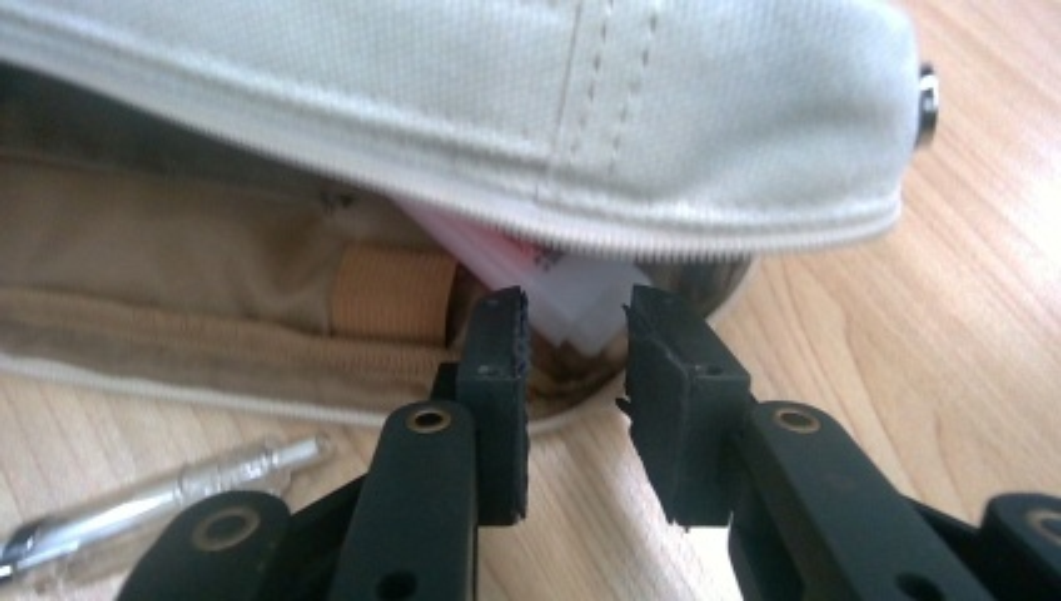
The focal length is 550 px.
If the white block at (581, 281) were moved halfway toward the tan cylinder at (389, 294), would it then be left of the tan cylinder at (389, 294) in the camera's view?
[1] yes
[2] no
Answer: 2
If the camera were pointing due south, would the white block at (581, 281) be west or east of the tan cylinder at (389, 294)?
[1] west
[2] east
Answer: 1
